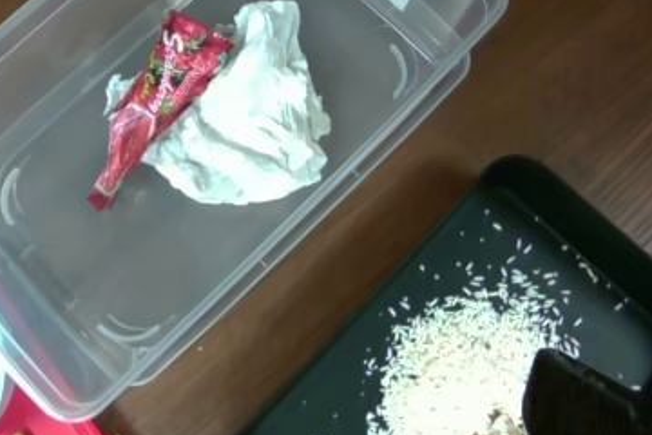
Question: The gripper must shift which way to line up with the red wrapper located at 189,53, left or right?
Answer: I'm going with left.

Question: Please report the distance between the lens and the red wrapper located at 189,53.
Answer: I'd say 38.0 centimetres.

